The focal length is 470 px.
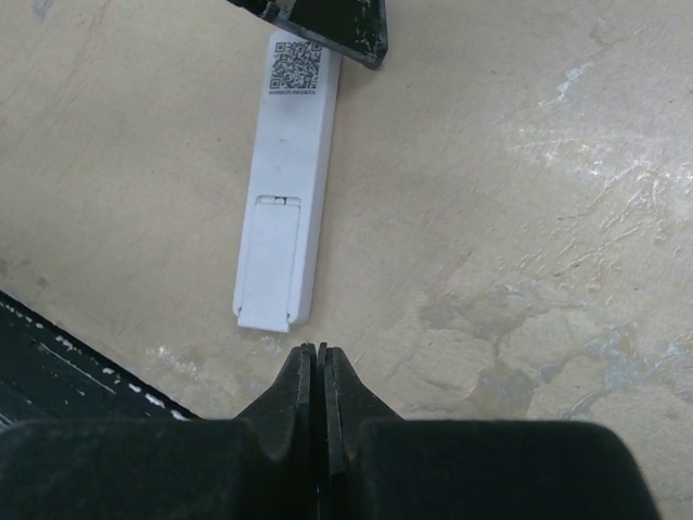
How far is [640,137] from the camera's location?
0.716ft

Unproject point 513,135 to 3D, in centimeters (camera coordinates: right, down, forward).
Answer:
(8.0, -6.0, 23.1)

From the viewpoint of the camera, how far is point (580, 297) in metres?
0.21

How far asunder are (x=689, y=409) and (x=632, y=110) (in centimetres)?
13.3

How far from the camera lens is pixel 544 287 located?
21.9cm

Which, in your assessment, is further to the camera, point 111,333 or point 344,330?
point 111,333

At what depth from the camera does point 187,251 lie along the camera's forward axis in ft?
0.86

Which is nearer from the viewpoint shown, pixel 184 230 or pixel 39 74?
pixel 184 230

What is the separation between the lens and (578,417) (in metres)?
0.21

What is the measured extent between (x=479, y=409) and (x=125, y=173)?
23.8 cm

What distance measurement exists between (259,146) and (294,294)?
7.7cm

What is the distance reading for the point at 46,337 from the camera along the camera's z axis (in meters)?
0.28

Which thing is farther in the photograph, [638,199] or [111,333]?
[111,333]

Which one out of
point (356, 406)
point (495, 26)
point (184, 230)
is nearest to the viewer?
point (356, 406)

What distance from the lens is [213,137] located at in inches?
10.55

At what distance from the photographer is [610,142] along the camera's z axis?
0.22m

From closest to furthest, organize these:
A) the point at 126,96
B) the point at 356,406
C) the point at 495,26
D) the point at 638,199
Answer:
the point at 356,406, the point at 638,199, the point at 495,26, the point at 126,96

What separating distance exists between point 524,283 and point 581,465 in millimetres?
200

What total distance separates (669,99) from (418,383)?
173 mm

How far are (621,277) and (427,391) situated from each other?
0.330ft

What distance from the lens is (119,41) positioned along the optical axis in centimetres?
29.2

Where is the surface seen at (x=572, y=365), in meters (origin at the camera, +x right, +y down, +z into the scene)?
(0.100, 0.047, 0.213)

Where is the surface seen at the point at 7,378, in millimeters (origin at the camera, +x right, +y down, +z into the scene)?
(-209, 73, 276)
